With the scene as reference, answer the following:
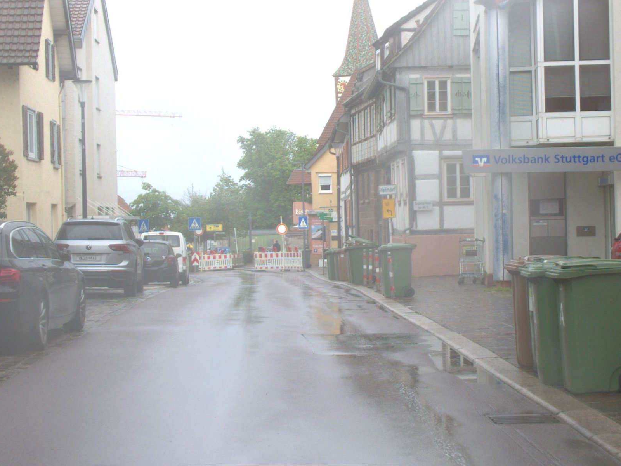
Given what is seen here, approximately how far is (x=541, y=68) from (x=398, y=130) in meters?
18.8

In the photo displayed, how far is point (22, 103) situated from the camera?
39.2 meters

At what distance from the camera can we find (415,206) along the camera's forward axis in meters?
44.4

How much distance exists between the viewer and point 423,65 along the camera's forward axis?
42443mm

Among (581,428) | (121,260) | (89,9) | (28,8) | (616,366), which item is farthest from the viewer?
(89,9)

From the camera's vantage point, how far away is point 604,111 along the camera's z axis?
2745 cm

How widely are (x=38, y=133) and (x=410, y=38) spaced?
53.2ft

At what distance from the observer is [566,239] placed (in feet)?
97.6

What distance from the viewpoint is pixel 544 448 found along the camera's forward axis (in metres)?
8.69

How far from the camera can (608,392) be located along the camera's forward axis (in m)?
10.6

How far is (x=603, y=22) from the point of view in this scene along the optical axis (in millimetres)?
27659

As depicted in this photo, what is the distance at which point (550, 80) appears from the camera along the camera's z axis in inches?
1097

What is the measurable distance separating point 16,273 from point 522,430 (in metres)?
6.68

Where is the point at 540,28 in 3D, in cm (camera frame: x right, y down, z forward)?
(490, -431, 2839)

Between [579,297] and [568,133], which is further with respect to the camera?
[568,133]

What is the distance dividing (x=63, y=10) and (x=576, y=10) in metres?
22.8

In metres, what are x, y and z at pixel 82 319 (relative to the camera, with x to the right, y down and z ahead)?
(-2.98, 1.13, 17.35)

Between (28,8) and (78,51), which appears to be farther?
(78,51)

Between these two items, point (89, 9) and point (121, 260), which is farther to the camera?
point (89, 9)

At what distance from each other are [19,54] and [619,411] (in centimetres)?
3064

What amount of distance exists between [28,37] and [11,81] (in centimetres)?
138

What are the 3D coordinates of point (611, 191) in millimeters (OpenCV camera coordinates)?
(6693, -922, 29679)

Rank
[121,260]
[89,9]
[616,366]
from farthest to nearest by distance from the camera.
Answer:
[89,9] > [121,260] > [616,366]
